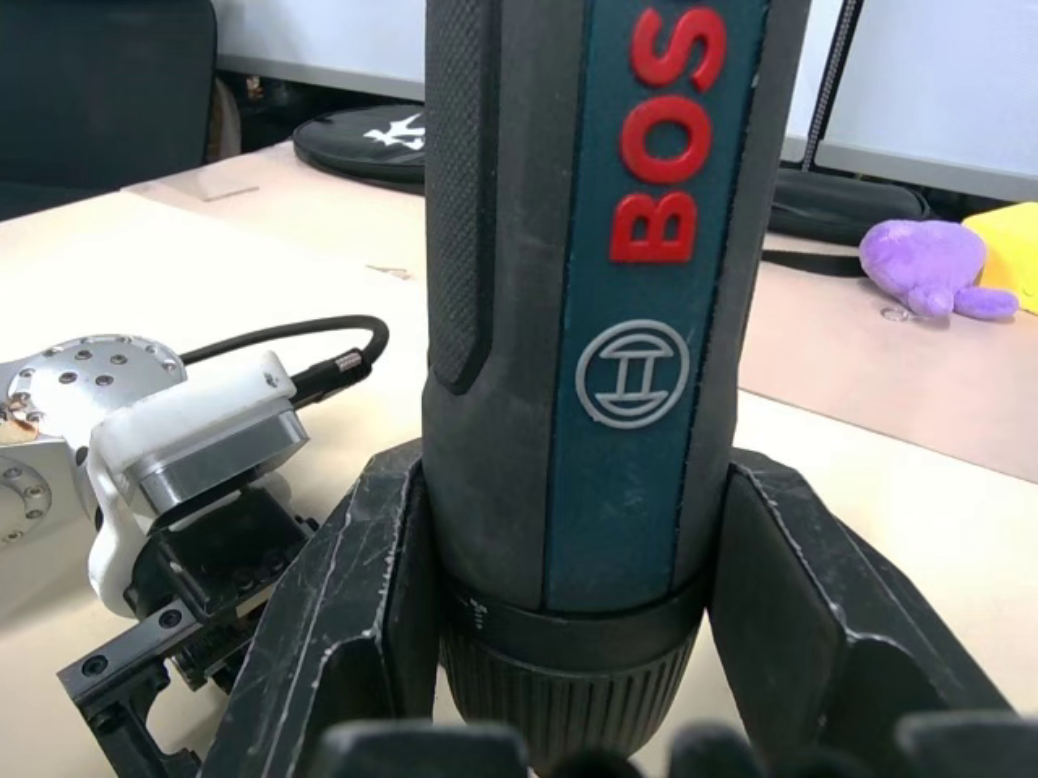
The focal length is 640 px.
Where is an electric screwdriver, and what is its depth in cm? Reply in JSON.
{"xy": [604, 136], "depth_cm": 5.7}
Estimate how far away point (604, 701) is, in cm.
7.9
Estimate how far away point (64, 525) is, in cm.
22.2
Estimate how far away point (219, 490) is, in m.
0.165
